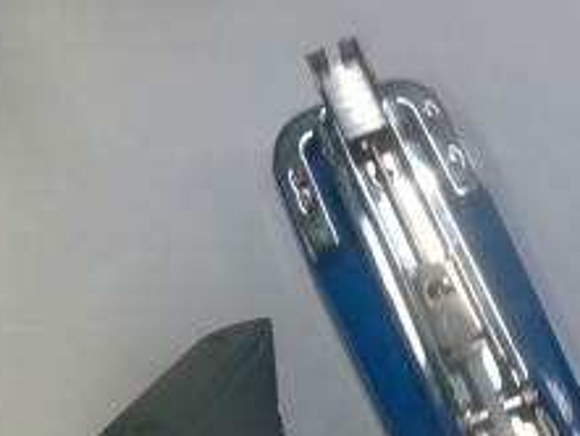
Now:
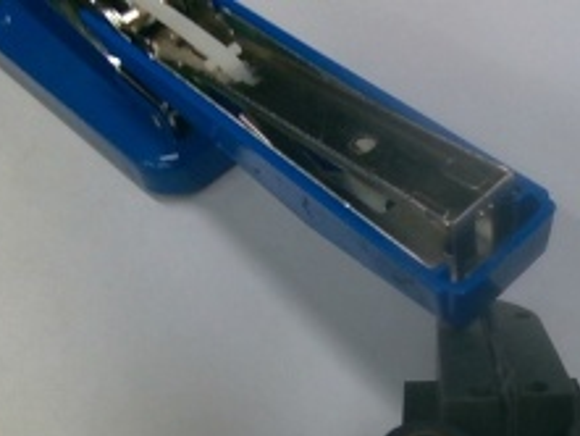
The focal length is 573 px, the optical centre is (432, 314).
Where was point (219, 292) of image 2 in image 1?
out of view
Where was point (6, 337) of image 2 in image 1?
out of view
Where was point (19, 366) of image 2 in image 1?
out of view
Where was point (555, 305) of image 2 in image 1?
out of view
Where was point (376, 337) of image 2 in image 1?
out of view
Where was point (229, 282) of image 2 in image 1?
out of view
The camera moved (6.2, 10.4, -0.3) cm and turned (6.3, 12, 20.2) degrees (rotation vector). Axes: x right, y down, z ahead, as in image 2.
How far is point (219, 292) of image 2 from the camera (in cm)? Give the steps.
Match in image 1: out of view, so can't triangulate
Estimated depth: about 12.9 cm
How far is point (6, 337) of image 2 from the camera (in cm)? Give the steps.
Match in image 1: out of view, so can't triangulate
Estimated depth: about 12.4 cm
